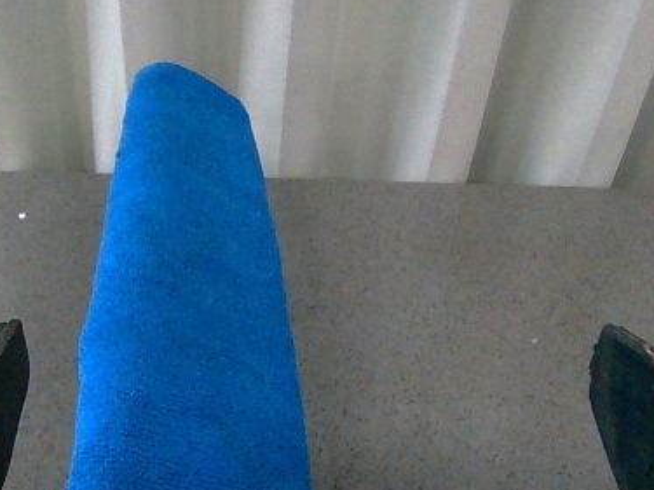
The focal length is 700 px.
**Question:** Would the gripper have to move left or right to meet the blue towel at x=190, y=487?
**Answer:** The answer is left.

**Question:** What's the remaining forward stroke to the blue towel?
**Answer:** 3.5 inches forward.

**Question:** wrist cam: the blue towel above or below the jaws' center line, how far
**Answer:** I'd say 5.6 inches down.

